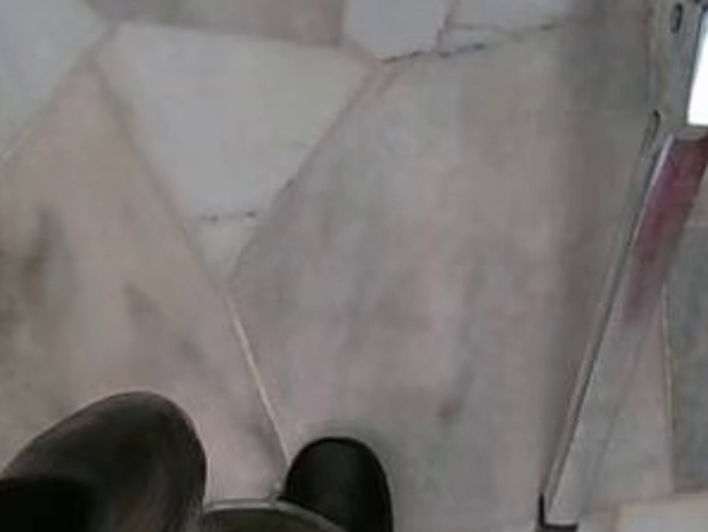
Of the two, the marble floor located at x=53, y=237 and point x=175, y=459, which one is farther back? I think the marble floor located at x=53, y=237.
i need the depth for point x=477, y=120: Depth: 64.7 centimetres.
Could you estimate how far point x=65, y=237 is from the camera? 66.0 centimetres from the camera.
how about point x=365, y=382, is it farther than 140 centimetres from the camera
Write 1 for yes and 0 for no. 0
